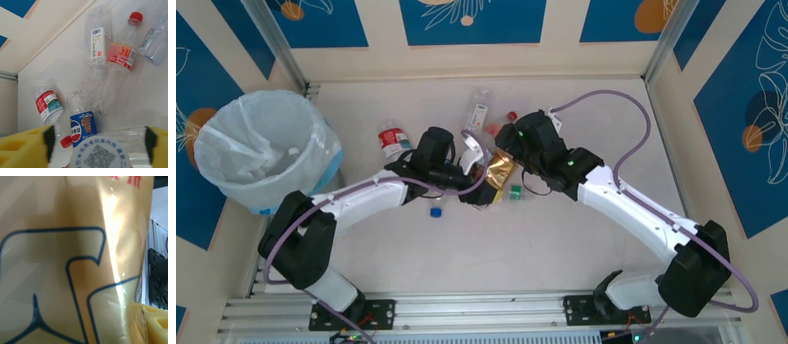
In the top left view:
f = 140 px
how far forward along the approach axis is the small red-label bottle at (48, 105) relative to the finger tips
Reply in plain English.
290 millimetres more.
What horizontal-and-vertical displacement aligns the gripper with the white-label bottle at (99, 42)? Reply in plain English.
The move is 2 millimetres to the left and 11 millimetres up.
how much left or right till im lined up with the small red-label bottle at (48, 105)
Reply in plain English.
For the small red-label bottle at (48, 105): 163 millimetres to the left.
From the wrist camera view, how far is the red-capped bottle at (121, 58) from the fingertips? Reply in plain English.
217 millimetres, roughly.
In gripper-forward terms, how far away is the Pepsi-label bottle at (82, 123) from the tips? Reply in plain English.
About 184 millimetres.
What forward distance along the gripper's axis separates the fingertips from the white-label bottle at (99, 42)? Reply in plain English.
284 millimetres more.
